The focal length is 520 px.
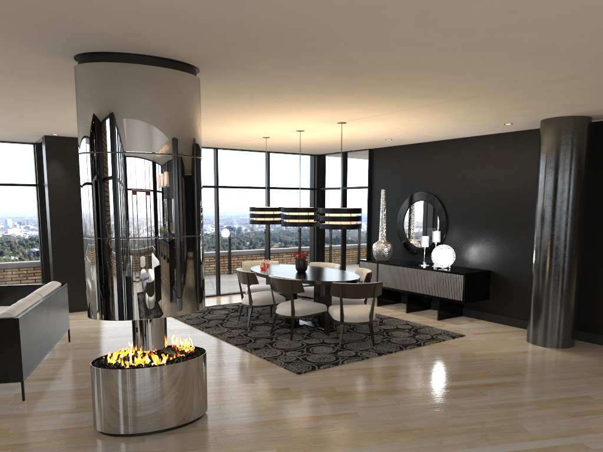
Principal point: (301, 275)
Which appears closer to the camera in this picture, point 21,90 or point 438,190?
point 21,90

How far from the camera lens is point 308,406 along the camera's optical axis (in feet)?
14.7

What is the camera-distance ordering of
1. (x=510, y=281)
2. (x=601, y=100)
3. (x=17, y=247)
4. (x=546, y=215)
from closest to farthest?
(x=601, y=100) < (x=546, y=215) < (x=510, y=281) < (x=17, y=247)

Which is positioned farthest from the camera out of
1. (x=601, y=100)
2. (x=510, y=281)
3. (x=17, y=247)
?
(x=17, y=247)

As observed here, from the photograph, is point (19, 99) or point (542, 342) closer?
point (19, 99)

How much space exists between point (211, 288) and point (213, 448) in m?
6.22

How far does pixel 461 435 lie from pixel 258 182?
23.4 feet

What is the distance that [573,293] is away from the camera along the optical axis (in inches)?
245

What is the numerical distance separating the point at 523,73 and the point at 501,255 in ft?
12.8

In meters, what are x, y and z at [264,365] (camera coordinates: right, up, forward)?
(-0.40, -0.97, 5.62)

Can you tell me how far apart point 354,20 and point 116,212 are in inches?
78.9

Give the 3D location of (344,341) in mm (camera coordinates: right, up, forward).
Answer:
(547, -825, 6567)

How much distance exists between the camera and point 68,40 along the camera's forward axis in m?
3.25

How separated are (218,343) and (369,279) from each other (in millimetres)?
2240

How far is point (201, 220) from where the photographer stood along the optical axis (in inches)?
159

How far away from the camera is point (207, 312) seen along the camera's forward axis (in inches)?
324

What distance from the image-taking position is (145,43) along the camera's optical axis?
3.31 m

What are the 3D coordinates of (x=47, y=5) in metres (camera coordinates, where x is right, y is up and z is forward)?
(-1.30, 1.39, 2.66)

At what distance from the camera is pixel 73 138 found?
800 centimetres

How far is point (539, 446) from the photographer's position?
3752 millimetres

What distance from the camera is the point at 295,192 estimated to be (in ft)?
34.7

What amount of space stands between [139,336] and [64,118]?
11.8ft
